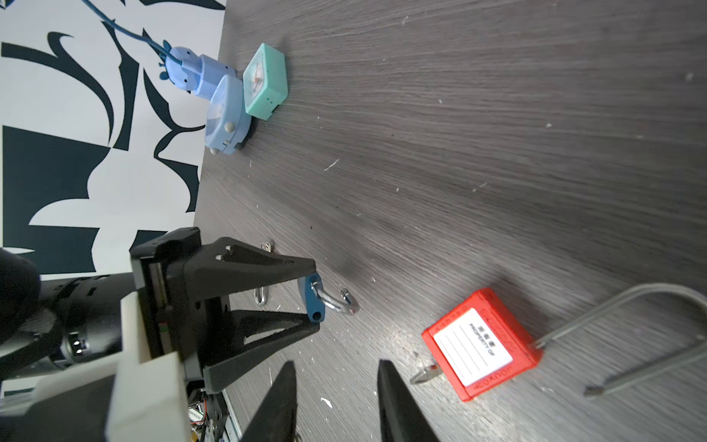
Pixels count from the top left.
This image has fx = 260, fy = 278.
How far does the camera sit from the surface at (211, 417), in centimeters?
40.1 centimeters
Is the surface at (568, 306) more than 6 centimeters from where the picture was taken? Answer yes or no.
yes
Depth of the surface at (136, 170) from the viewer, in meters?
0.538 meters
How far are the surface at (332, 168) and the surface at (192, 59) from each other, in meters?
0.327 meters
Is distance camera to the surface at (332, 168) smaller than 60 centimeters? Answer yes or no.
yes
